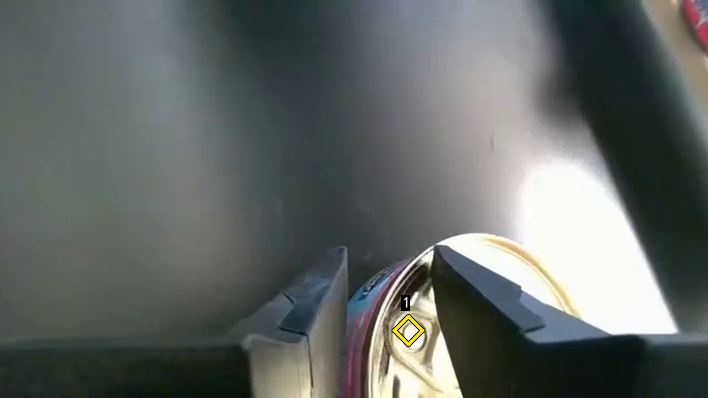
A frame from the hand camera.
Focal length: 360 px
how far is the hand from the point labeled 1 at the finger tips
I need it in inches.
0.8
